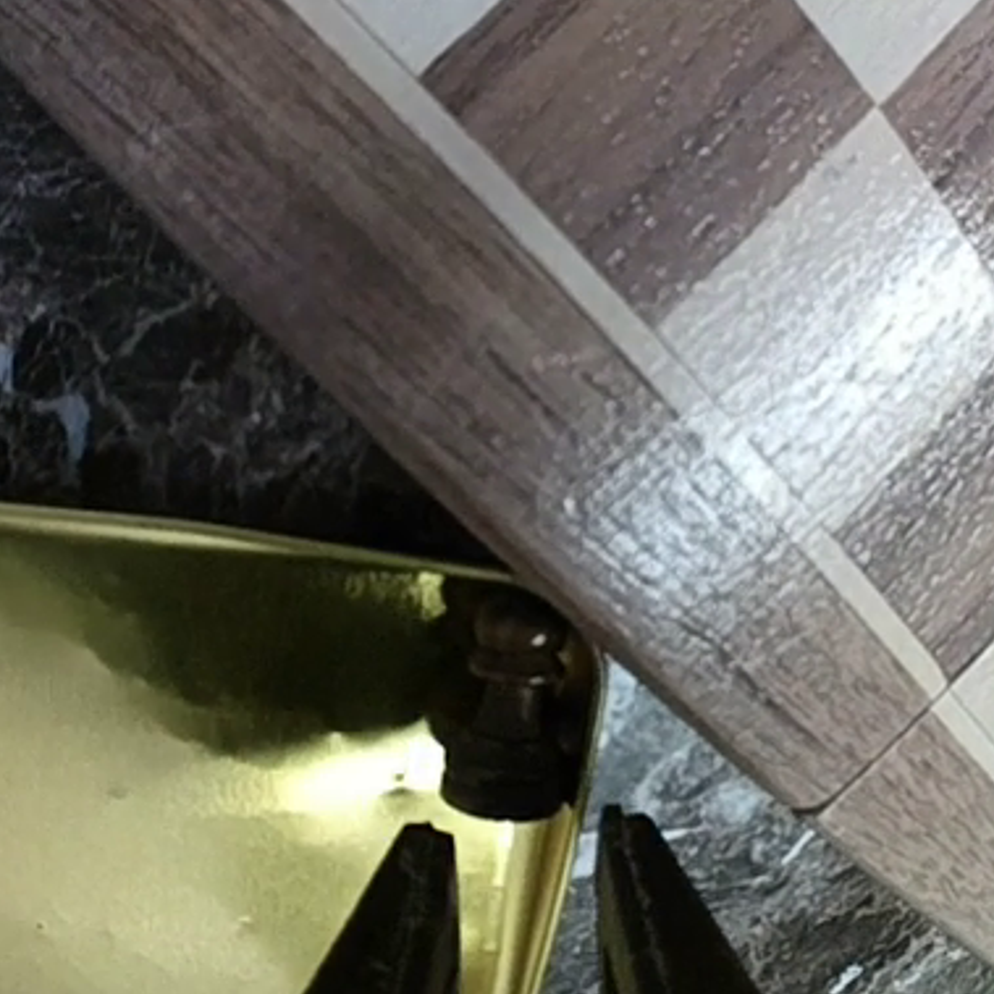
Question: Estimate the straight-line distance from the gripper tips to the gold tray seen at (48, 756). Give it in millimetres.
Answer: I estimate 66 mm.

